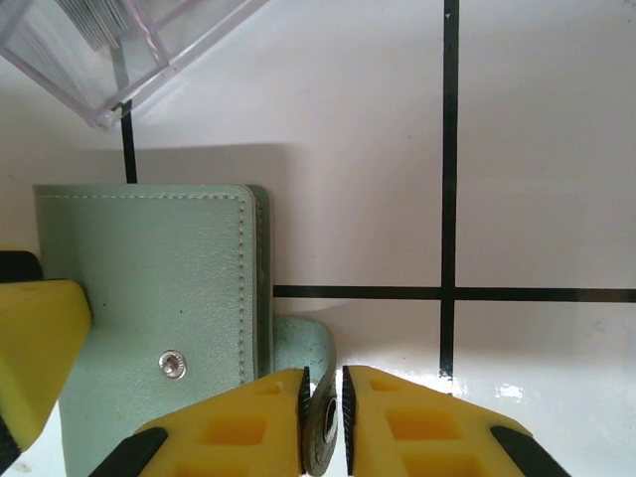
Query: What does the arm have to do, in the gripper's frame, to bring its fingertips to the sage-green card holder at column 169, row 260? Measure in meters. Count left and down and forward as positive.
Result: (0.044, -0.018, 0.029)
